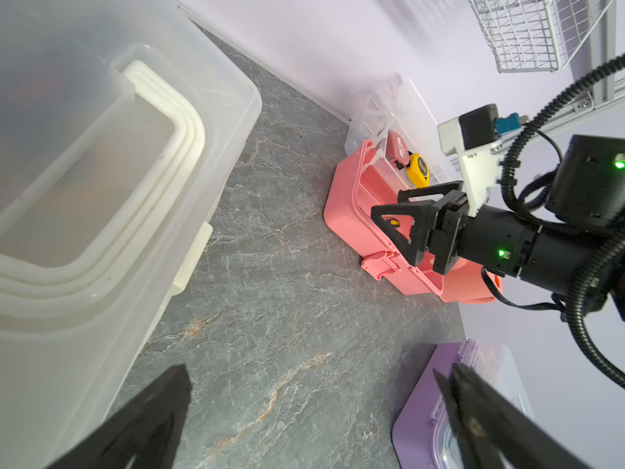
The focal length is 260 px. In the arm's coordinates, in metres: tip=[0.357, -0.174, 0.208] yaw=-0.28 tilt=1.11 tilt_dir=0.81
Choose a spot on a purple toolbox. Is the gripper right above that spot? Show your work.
Purple toolbox: at (424, 440)
Where the gripper would land: (155, 373)
Offset right in the image ≈ 0.331 m
Offset up in the image ≈ -0.080 m
Image right, in the arm's axes = (cos(yaw), sin(yaw)) = (cos(-0.28), sin(-0.28)) = (0.961, -0.276)
Image up, in the arm's axes = (-sin(yaw), cos(yaw)) = (0.276, 0.961)
Move = offset right × image right + offset up × image up = 0.331 × (0.961, -0.276) + (-0.080) × (0.276, 0.961) = (0.296, -0.168) m
New position = tip + move = (0.357, -0.174) + (0.296, -0.168) = (0.653, -0.342) m
Distance to move = √(0.296² + (-0.168)²) = 0.340 m
Lined up (within 0.02 m)? 0.340 ≥ 0.02, so no
